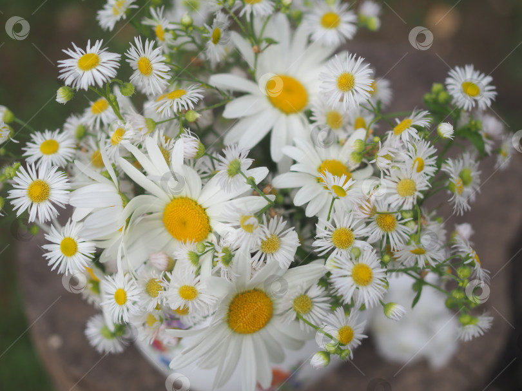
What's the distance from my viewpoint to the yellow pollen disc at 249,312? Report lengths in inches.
10.3 in
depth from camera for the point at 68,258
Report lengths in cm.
25.1 cm
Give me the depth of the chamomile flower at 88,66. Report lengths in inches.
9.9 in
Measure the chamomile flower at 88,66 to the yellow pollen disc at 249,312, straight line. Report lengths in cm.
9.6 cm
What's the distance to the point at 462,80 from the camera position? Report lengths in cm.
27.7 cm
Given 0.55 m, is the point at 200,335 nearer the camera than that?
yes
